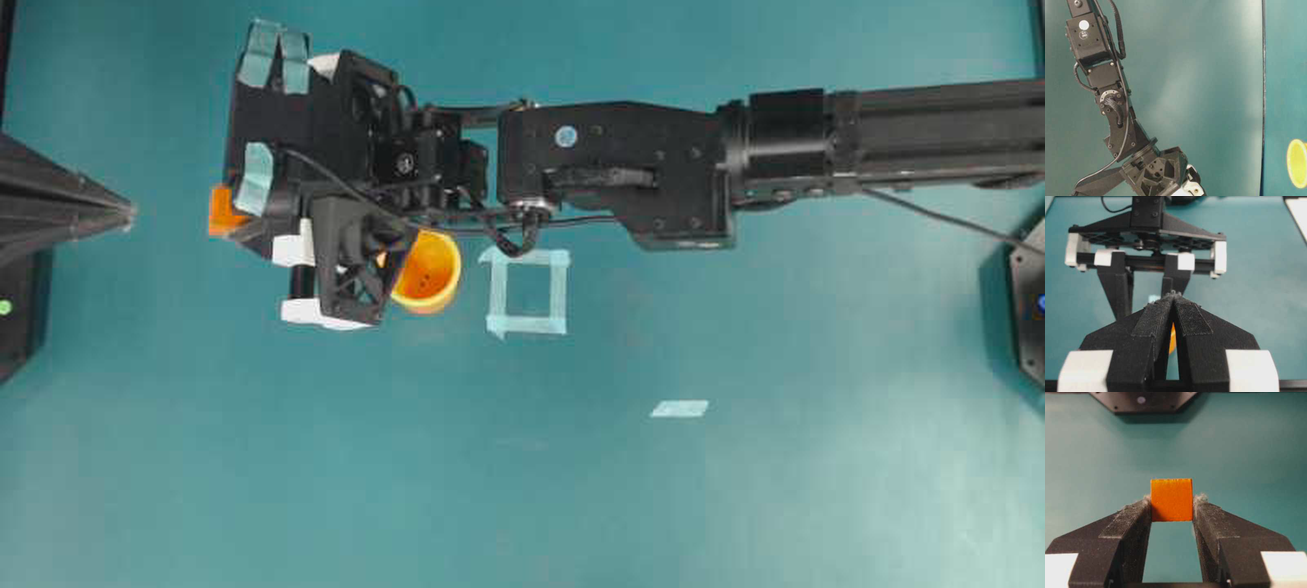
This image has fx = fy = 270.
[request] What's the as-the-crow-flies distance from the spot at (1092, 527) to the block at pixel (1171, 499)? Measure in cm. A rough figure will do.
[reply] 6
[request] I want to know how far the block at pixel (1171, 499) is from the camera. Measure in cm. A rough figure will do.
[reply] 16
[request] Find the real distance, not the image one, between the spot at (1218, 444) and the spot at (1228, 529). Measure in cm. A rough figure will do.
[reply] 28
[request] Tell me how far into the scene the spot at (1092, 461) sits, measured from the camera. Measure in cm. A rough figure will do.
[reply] 35
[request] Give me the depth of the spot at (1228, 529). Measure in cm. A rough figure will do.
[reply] 10
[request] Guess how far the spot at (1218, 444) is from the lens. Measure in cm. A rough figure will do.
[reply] 36
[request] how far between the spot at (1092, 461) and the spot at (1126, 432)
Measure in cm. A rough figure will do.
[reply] 6
